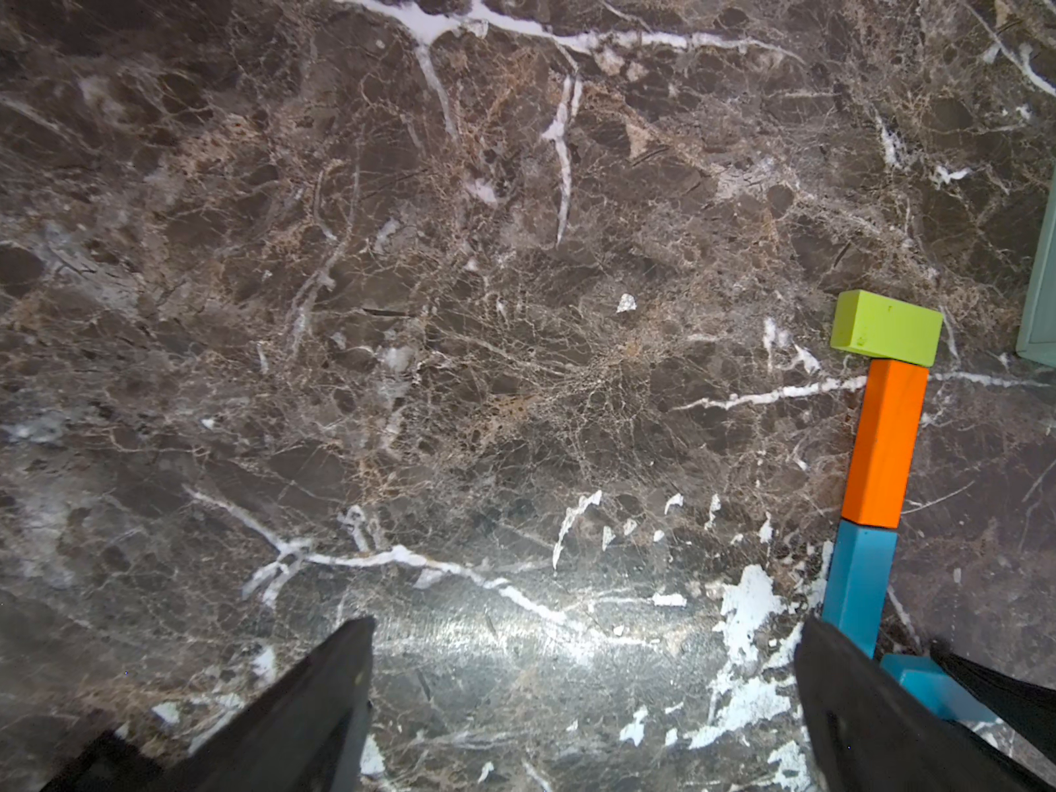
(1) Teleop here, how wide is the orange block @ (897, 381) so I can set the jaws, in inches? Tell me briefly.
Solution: 1.3 in, roughly.
